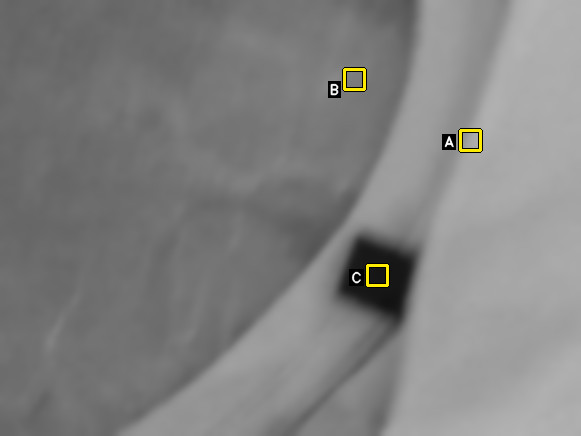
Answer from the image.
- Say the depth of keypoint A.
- 17.2 centimeters
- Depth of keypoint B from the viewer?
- 17.6 centimeters
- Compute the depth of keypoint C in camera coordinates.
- 17.2 centimeters
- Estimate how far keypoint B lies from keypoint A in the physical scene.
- 3.0 centimeters
